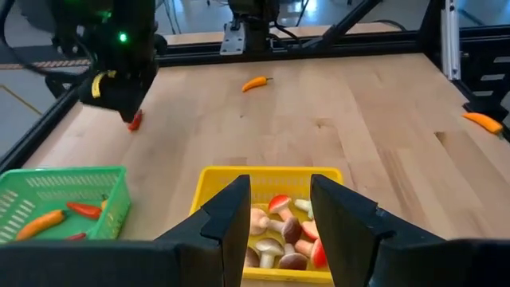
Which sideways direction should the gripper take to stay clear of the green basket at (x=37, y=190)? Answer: right
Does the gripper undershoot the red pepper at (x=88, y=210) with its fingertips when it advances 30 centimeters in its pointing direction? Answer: no
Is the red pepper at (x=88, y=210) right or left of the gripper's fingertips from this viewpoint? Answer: left
